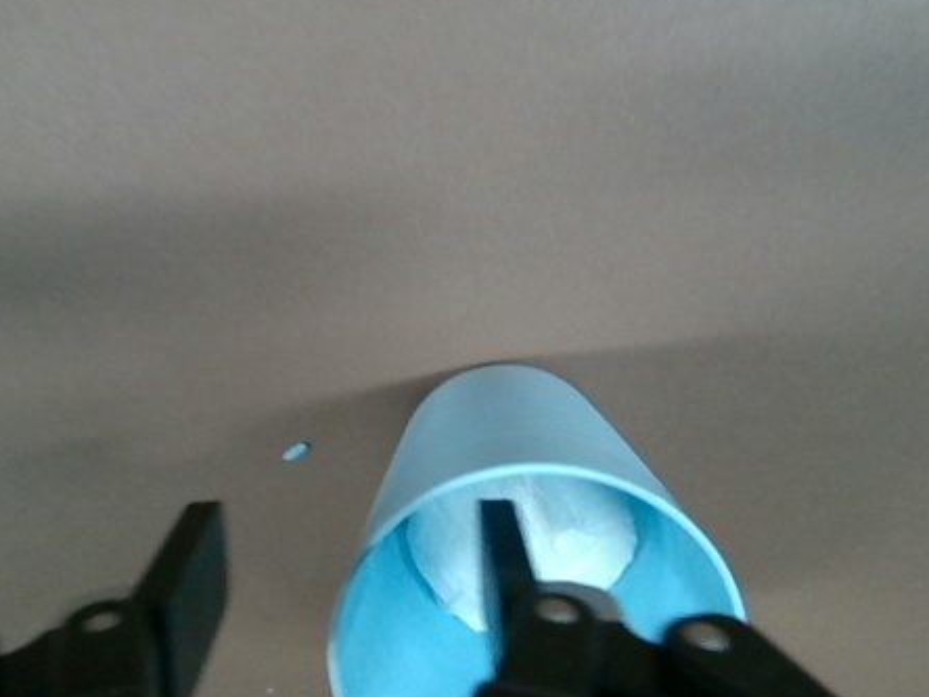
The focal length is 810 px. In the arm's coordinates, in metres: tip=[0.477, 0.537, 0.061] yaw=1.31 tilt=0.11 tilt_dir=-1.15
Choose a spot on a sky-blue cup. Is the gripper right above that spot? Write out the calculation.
Sky-blue cup: at (411, 666)
Going straight down, the gripper lands at: (356, 516)
Error right in the picture ≈ 0.011 m
Error up in the picture ≈ -0.036 m
Picture right, in the arm's axes = (cos(yaw), sin(yaw)) = (cos(1.31), sin(1.31)) = (0.258, 0.966)
Picture up, in the arm's axes = (-sin(yaw), cos(yaw)) = (-0.966, 0.258)
Move = error right × picture right + error up × picture up = 0.011 × (0.258, 0.966) + (-0.036) × (-0.966, 0.258) = (0.038, 0.001) m
Target = tip + move = (0.477, 0.537) + (0.038, 0.001) = (0.515, 0.538) m
Length of the move = √(0.038² + 0.001²) = 0.038 m
Lined up (within 0.02 m)? 0.038 ≥ 0.02, so no
